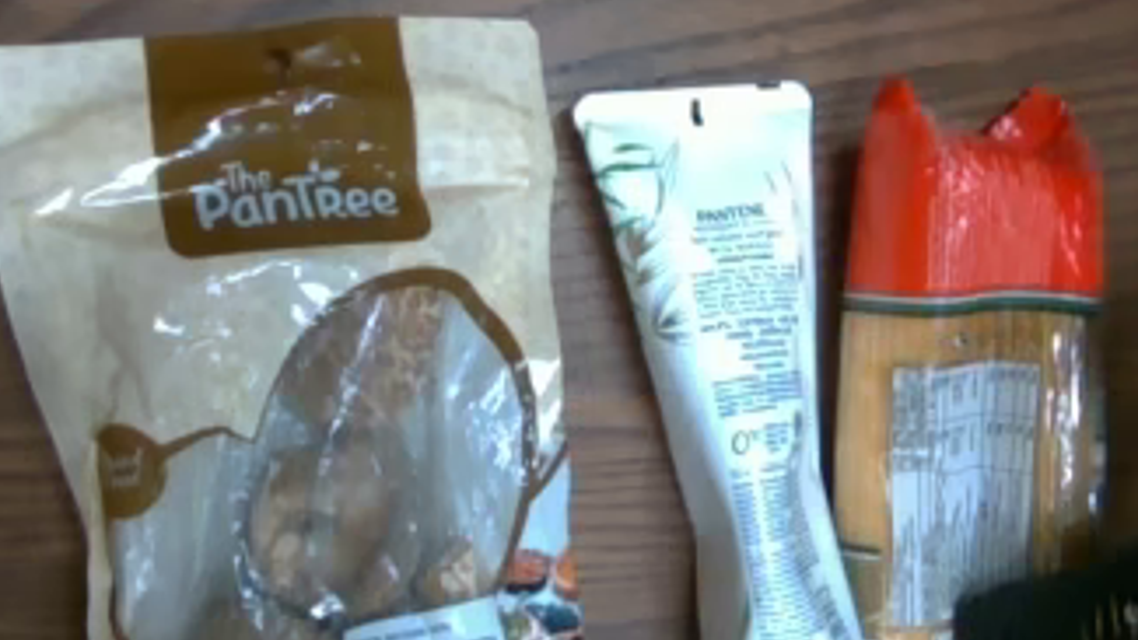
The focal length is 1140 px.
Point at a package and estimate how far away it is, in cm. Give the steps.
Pixel: (267, 194)
Edges: (64, 471), (559, 426)
Size in pixels = √((559 - 64)² + (471 - 426)²) = 497 px
True size ≈ 13.3 cm
Distance from the camera = focal length × true size / size in pixels = 1140 × 13.3 / 497 = 30.5 cm
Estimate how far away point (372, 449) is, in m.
0.309
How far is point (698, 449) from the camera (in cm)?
31.6
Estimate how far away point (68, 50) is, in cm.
29.7
